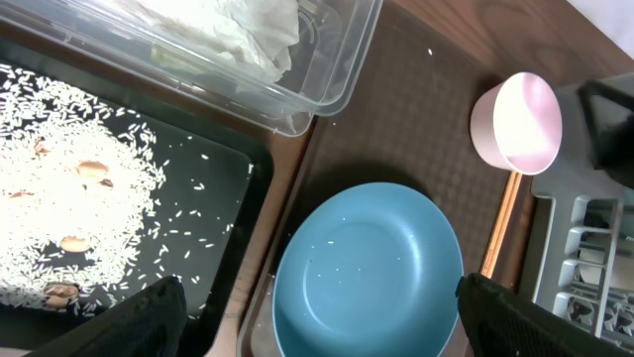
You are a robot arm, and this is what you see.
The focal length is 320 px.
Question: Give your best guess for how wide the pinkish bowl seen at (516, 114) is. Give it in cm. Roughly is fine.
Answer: Roughly 11 centimetres.

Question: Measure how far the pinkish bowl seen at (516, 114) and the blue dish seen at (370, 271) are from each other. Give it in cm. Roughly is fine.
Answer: Roughly 28 centimetres.

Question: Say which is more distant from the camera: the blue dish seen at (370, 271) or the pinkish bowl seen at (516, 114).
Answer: The pinkish bowl.

